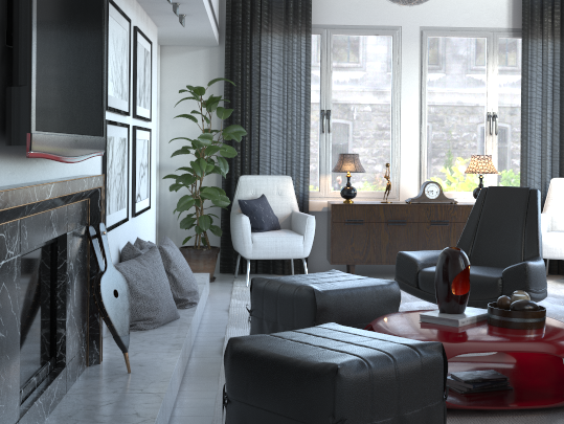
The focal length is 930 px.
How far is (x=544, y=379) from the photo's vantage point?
4.12 m

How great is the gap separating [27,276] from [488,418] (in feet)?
5.95

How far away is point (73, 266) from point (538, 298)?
104 inches

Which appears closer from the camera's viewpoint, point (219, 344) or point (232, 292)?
point (219, 344)

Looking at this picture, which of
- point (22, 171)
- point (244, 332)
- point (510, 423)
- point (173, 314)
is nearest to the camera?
point (22, 171)

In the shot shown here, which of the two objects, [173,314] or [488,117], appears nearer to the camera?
[173,314]

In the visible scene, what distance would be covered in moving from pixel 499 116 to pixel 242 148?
221 centimetres

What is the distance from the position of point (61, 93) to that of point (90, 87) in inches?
19.0

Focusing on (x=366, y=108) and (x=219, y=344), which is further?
(x=366, y=108)

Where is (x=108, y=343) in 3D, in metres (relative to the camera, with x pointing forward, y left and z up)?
(4.22, 0.78, -0.59)

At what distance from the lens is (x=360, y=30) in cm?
772

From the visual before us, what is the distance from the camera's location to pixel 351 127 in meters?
7.80

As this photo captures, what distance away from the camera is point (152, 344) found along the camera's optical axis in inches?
165

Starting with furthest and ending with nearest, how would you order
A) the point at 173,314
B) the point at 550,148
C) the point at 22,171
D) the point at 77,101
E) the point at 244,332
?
1. the point at 550,148
2. the point at 244,332
3. the point at 173,314
4. the point at 77,101
5. the point at 22,171

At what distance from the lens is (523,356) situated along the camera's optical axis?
4.40 metres

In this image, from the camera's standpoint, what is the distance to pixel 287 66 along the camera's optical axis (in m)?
7.57

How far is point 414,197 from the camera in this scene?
7.52 metres

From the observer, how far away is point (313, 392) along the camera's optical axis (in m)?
2.89

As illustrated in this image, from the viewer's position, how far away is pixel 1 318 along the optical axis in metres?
2.48

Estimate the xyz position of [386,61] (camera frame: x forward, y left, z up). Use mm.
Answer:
(7768, -886, 1276)

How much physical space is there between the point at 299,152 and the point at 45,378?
15.3ft

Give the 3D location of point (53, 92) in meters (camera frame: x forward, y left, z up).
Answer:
(2.66, 0.65, 0.34)

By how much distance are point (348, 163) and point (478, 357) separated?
10.3 feet
